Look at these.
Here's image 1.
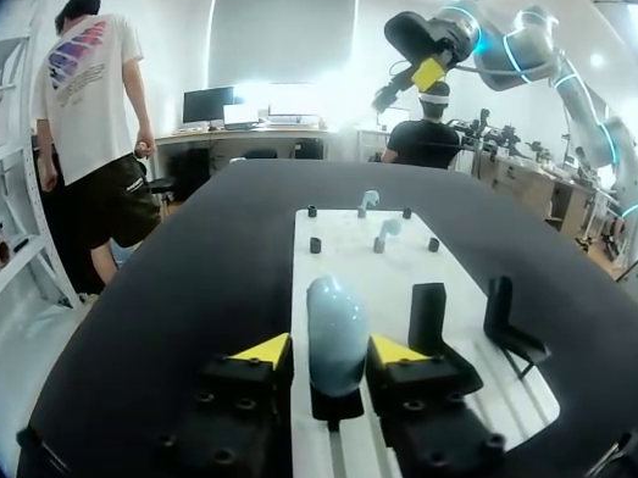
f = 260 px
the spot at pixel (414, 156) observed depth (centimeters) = 146
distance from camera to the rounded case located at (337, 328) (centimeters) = 9
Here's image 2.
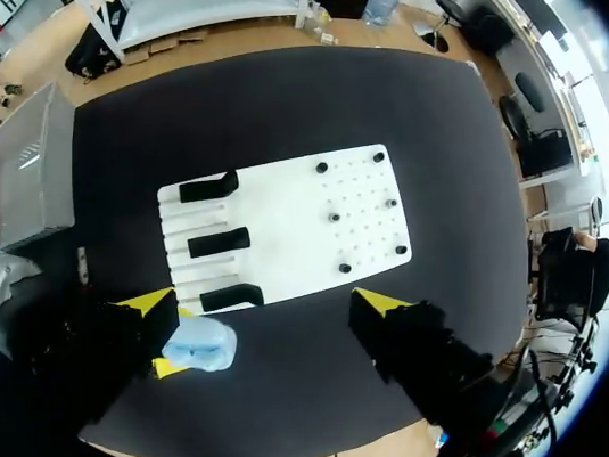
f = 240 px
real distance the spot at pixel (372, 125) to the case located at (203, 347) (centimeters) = 32
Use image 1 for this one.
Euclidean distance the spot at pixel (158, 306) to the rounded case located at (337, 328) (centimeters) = 15
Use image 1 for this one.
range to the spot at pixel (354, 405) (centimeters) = 9
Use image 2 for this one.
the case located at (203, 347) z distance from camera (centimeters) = 12
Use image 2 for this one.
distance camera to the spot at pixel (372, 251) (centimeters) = 29
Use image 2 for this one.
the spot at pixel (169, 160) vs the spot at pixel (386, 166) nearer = spot at pixel (169, 160)
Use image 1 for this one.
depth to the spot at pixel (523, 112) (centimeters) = 210
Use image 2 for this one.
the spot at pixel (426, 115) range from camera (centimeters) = 33
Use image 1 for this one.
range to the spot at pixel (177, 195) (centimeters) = 234
